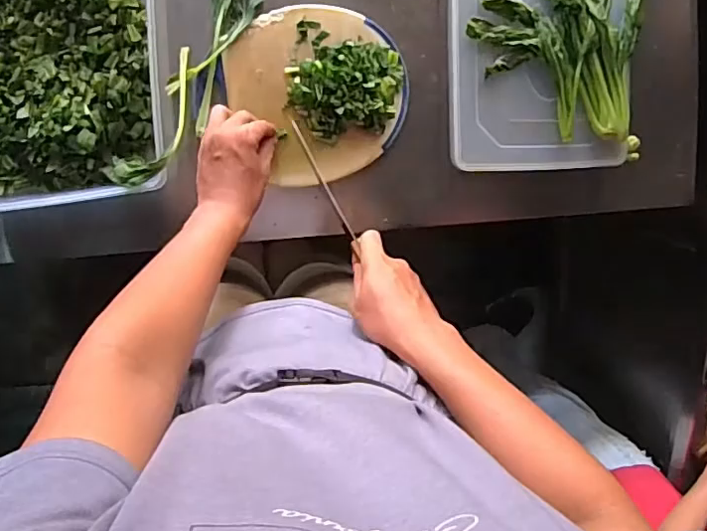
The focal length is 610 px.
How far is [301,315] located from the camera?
0.631m

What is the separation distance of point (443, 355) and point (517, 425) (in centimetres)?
10.2

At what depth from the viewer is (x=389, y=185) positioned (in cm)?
81.9

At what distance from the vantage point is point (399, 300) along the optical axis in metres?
0.616

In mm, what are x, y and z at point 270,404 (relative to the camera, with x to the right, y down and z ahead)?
(-66, 108, 467)

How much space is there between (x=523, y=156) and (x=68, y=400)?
661mm

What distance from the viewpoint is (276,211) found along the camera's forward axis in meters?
0.792

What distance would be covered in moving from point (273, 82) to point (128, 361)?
1.430ft

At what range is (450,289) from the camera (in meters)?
1.628

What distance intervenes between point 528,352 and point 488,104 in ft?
3.559

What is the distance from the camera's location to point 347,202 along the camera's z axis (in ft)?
2.709

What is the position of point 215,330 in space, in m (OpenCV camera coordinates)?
(-0.148, 0.070, 0.640)

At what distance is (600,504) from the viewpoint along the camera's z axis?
0.451 m

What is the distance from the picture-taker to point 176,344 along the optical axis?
478mm

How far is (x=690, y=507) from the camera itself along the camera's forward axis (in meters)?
0.754

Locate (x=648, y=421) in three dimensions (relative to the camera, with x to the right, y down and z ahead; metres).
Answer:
(0.586, 0.321, 1.100)
